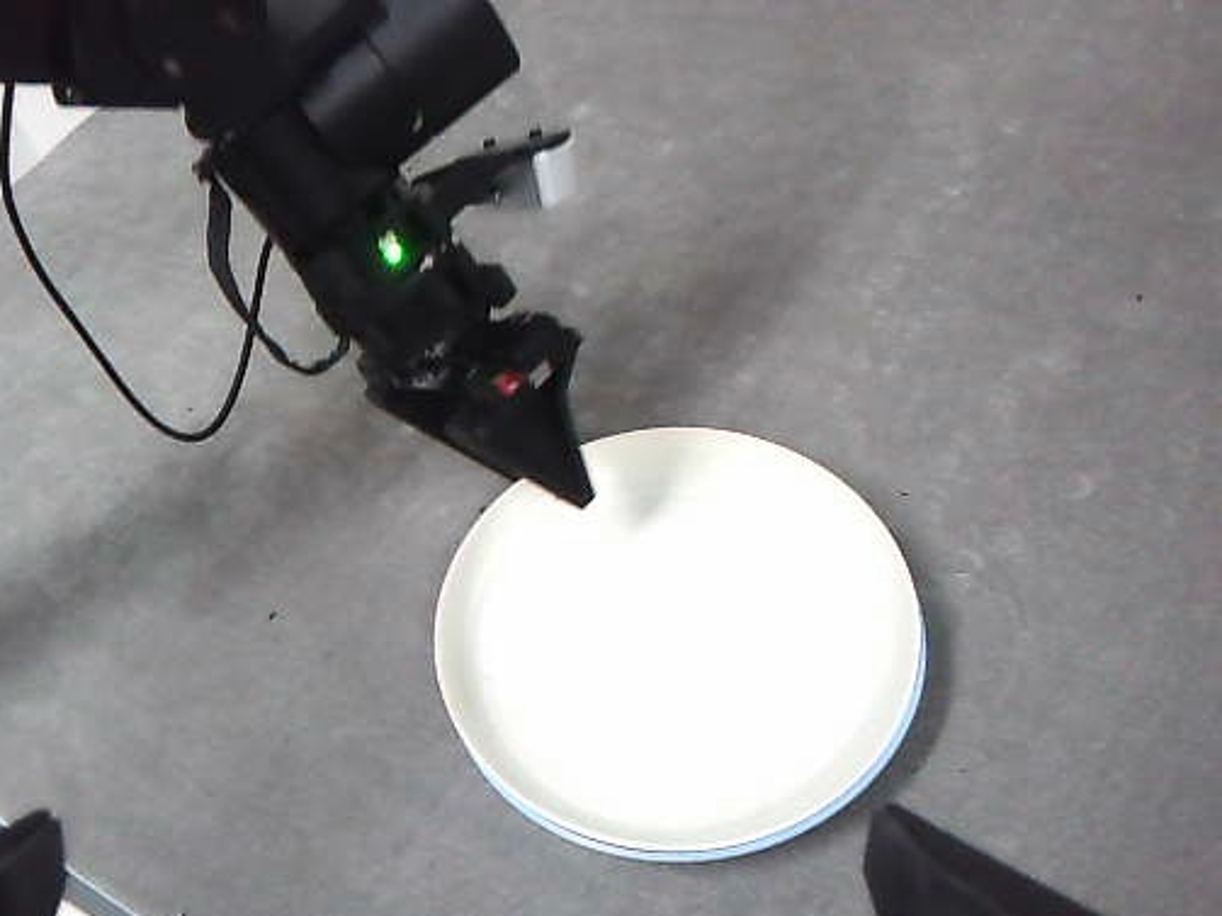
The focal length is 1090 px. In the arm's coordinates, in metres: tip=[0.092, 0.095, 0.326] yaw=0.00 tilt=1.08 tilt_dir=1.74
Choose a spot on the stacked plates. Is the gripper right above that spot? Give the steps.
Stacked plates: at (676, 632)
Going straight down, the gripper lands: below the image
Gap right in the image ≈ 0.010 m
Gap up in the image ≈ 0.237 m
Image right, in the arm's axes = (cos(yaw), sin(yaw)) = (cos(0.00), sin(0.00)) = (1.000, 0.000)
Image up, in the arm's axes = (-sin(yaw), cos(yaw)) = (0.000, 1.000)
Move = gap right × image right + gap up × image up = 0.010 × (1.000, 0.000) + 0.237 × (0.000, 1.000) = (0.010, 0.237) m
Target = tip + move = (0.092, 0.095) + (0.010, 0.237) = (0.102, 0.332) m
Length of the move = √(0.010² + 0.237²) = 0.237 m
Lined up (within 0.02 m)? 0.237 ≥ 0.02, so no
